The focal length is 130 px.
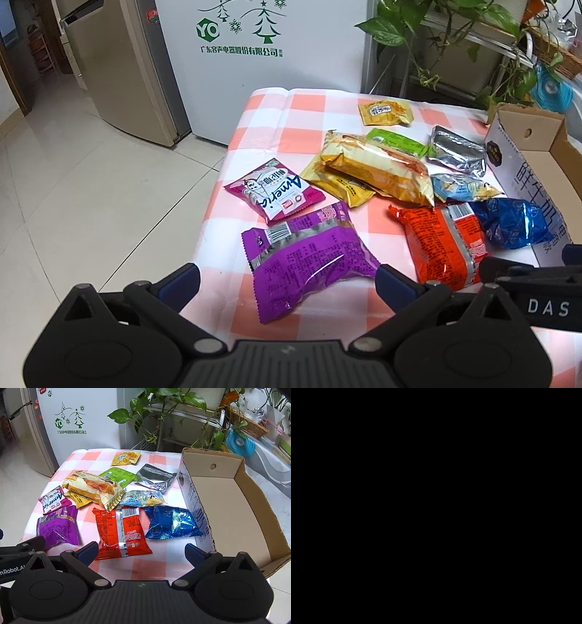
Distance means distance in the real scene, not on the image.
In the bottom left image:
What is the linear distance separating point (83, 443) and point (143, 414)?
10.78 inches

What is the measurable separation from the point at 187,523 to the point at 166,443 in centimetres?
56.1

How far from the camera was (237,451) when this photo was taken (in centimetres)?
34.7

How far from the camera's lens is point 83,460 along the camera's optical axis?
39.4 centimetres

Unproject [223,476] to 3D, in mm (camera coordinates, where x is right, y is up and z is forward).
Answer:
(235, 102, 330)

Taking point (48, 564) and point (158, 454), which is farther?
point (158, 454)

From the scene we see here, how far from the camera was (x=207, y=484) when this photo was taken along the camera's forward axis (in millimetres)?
315

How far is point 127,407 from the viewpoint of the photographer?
0.347 m

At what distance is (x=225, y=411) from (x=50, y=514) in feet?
1.939

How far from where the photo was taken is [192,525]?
0.655 feet

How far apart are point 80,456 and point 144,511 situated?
32.5 centimetres

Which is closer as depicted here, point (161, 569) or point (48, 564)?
point (48, 564)

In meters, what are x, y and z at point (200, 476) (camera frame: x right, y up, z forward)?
(0.157, 0.096, 0.328)

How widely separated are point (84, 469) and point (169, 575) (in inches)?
13.69

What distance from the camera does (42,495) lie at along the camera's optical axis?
299 mm

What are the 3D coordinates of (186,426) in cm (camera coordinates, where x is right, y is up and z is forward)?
(20.9, 39.5, 50.9)

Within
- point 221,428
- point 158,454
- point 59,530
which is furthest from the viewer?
point 158,454

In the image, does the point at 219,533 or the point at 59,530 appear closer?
the point at 59,530

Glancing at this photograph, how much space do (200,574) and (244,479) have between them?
1.184 ft

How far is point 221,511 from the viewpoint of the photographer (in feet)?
0.880

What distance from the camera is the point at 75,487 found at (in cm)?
23.4

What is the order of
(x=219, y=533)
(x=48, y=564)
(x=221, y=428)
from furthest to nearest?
1. (x=221, y=428)
2. (x=219, y=533)
3. (x=48, y=564)

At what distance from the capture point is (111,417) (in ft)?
0.983
